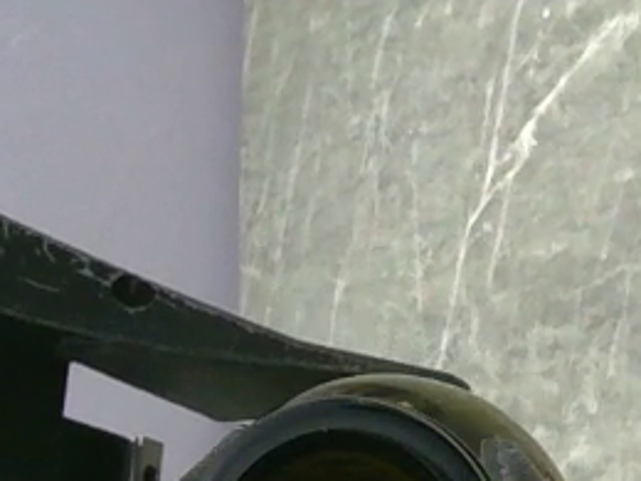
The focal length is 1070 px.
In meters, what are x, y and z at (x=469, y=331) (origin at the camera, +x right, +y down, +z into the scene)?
(0.082, 0.050, 0.578)

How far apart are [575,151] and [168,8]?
47.7 cm

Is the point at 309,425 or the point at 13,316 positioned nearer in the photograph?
the point at 309,425

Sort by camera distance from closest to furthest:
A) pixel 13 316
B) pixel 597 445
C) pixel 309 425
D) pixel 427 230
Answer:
pixel 309 425 → pixel 13 316 → pixel 597 445 → pixel 427 230

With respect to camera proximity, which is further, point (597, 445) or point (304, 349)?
point (597, 445)

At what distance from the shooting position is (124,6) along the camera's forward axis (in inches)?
34.28

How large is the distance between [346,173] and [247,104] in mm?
191

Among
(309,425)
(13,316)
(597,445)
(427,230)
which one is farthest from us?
(427,230)

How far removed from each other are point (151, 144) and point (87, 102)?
0.192 feet

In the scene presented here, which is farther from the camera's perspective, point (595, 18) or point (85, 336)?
point (595, 18)

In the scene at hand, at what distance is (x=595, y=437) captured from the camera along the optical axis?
48.0 cm

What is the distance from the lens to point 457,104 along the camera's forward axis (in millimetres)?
594

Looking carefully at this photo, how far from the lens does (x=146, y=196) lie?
0.878 metres

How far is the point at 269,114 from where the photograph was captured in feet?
2.743

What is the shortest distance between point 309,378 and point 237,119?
68.0 cm

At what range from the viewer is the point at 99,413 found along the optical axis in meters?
0.872

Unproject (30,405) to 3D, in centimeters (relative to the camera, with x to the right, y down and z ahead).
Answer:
(-6.3, 3.7, 23.9)

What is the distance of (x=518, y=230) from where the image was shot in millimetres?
539

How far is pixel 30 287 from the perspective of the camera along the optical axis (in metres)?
0.227

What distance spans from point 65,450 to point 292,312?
0.538m

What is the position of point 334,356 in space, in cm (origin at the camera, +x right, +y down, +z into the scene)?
(0.3, 2.7, 24.5)

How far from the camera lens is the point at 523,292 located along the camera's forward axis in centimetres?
53.4

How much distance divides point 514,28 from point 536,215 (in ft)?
0.321
